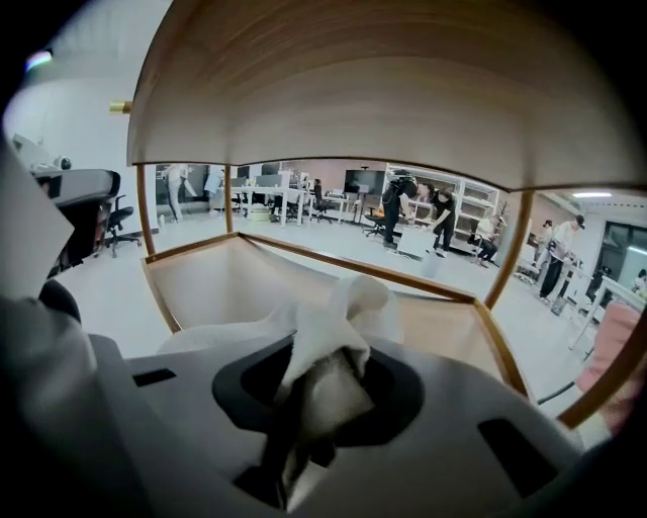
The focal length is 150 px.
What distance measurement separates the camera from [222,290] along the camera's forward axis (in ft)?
0.719

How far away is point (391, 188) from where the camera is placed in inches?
87.01

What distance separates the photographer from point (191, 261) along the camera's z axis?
0.905ft

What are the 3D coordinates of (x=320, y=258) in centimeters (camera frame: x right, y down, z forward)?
(-0.6, 0.4, 36.0)

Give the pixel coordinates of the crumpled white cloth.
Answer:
(330, 324)

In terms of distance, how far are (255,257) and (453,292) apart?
428 mm

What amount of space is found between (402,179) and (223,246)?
8.340 feet

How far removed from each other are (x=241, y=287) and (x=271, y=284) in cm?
5.2

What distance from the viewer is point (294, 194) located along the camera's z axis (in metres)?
3.409

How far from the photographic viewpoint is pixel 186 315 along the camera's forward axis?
158 millimetres

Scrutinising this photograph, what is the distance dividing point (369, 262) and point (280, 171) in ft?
7.627

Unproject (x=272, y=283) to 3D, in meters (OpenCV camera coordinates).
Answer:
(-0.090, 0.048, 0.260)

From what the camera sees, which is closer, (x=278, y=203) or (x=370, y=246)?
(x=370, y=246)

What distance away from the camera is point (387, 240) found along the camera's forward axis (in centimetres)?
255.5

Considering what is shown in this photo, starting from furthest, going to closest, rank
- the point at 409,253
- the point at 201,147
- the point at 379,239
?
the point at 379,239 > the point at 409,253 > the point at 201,147

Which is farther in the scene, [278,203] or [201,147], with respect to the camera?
[278,203]

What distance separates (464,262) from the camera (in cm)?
247.5

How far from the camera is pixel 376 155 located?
0.222 m
